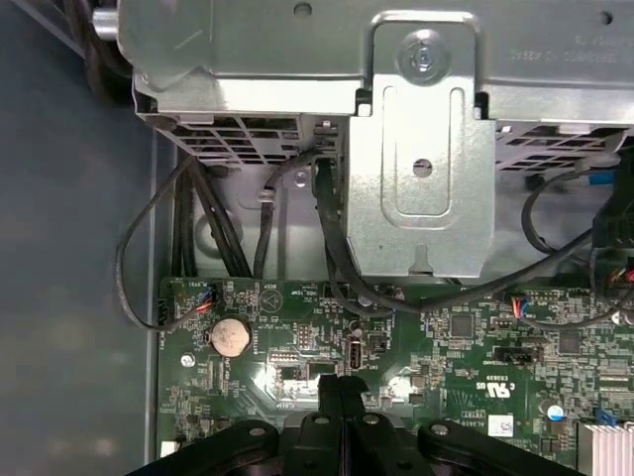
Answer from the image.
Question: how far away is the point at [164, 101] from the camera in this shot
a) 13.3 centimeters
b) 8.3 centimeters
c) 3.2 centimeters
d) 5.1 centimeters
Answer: a

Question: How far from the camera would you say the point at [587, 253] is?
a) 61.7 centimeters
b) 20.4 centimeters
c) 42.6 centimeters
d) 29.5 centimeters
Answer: b

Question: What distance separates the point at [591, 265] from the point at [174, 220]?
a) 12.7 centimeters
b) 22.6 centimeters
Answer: b

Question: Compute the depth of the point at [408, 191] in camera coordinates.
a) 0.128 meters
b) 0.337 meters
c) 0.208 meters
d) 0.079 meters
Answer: a

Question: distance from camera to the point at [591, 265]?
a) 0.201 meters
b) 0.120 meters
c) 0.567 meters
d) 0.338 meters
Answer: a

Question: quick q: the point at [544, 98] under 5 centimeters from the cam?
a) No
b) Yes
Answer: a

